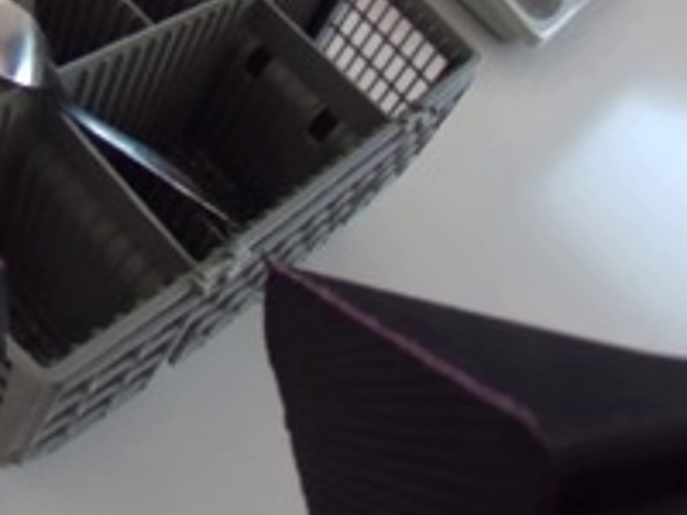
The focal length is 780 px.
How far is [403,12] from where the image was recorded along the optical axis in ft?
1.03

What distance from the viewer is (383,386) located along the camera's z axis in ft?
0.26

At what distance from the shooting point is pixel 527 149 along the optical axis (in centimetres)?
48.6

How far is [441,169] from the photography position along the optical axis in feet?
1.44

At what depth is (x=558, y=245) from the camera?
454mm

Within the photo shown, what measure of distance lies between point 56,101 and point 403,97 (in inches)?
6.85

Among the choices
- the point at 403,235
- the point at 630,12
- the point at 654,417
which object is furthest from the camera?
the point at 630,12

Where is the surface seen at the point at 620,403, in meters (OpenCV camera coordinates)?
(0.021, 0.012, 0.057)

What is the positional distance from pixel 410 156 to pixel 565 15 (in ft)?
0.88

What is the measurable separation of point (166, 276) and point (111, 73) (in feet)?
0.23

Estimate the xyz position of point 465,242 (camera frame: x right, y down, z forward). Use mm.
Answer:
(66, -7, 421)

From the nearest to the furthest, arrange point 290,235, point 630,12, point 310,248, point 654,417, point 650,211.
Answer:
point 654,417 → point 290,235 → point 310,248 → point 650,211 → point 630,12

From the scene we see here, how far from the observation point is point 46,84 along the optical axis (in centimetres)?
20.2

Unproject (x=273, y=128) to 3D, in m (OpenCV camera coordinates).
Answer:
(-0.028, -0.051, 0.305)

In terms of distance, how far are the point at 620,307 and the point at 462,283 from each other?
4.67 inches

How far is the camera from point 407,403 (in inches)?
2.85

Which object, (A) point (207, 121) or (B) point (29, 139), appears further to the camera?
(A) point (207, 121)

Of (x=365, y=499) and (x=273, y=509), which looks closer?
(x=365, y=499)

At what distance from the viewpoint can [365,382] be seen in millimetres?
82

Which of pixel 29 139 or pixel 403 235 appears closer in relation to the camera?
pixel 29 139

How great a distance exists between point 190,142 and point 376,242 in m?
0.11

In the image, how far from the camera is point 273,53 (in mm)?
289

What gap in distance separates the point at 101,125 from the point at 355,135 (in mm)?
100
